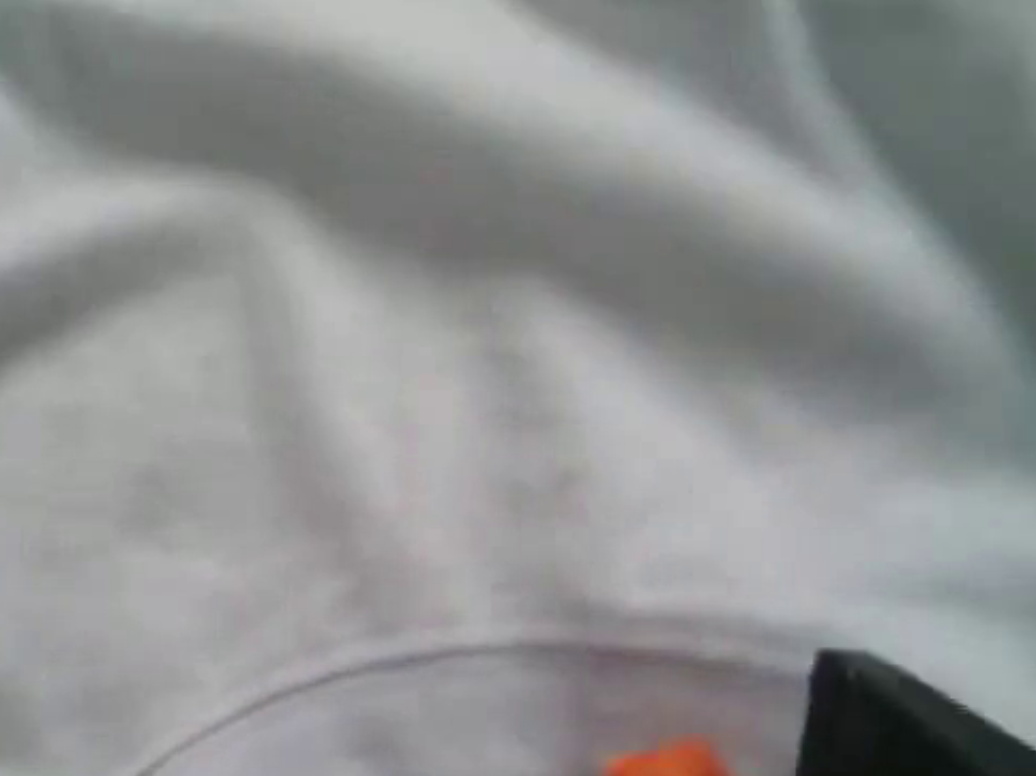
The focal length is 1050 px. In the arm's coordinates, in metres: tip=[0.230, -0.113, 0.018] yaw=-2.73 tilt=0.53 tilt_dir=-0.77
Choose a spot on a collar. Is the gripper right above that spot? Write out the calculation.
Collar: at (406, 689)
Spot straight below the gripper: (446, 694)
Error right in the image ~ -0.006 m
Error up in the image ~ 0.001 m
Image right, in the arm's axes = (cos(yaw), sin(yaw)) = (cos(-2.73), sin(-2.73)) = (-0.916, -0.400)
Image up, in the arm's axes = (-sin(yaw), cos(yaw)) = (0.400, -0.916)
Move = error right * image right + error up * image up = -0.006 * (-0.916, -0.400) + 0.001 * (0.400, -0.916) = (0.006, 0.001) m
New position = tip + move = (0.230, -0.113) + (0.006, 0.001) = (0.236, -0.112) m
Distance to move = sqrt(0.006**2 + 0.001**2) = 0.006 m
Lined up (within 0.02 m)? 0.006 < 0.02, so yes
